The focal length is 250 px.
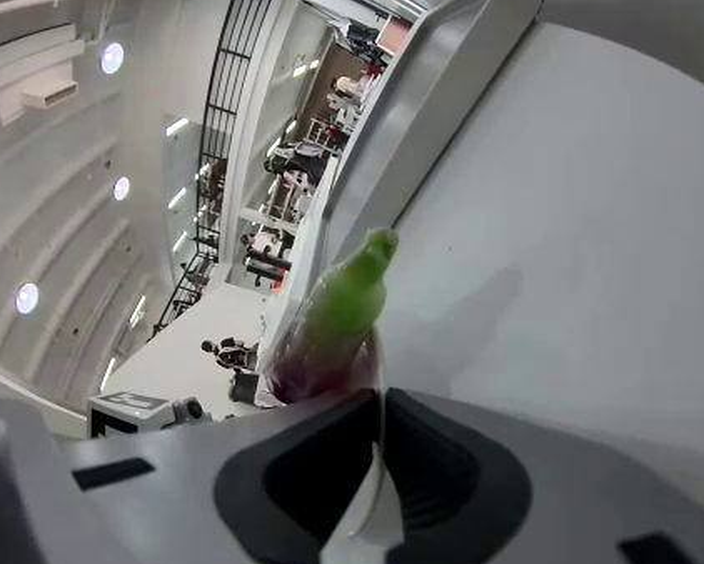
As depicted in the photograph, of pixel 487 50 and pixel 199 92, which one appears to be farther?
pixel 199 92

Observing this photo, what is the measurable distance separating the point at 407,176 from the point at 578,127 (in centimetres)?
12.4

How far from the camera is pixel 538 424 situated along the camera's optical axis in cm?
6.3

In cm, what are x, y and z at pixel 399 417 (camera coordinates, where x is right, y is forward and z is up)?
(1.7, 8.7, -5.1)

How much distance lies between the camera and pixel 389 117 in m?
0.309

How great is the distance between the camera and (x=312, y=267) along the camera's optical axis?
410mm

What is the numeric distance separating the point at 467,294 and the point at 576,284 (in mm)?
49

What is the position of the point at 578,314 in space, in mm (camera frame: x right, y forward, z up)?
(64, 56, -10)

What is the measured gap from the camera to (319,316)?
11.0 centimetres

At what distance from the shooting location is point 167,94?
3.705m

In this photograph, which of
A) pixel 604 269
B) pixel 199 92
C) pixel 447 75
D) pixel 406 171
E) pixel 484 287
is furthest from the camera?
pixel 199 92

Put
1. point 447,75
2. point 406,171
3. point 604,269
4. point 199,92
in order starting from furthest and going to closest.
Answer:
point 199,92 → point 406,171 → point 447,75 → point 604,269

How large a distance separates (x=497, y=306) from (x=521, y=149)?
73 millimetres

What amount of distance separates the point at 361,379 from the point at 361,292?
0.040m

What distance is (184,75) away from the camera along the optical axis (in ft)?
11.760

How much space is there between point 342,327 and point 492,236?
0.077 m

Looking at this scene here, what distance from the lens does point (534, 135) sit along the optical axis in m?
0.084

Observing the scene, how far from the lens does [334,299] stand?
0.108 metres

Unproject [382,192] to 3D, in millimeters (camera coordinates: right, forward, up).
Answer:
(24, 189, 70)

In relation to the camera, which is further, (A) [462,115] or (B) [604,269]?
(A) [462,115]

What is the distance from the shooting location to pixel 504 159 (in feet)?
0.330

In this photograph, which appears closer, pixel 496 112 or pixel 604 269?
pixel 604 269

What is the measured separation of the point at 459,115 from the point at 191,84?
242.09 inches
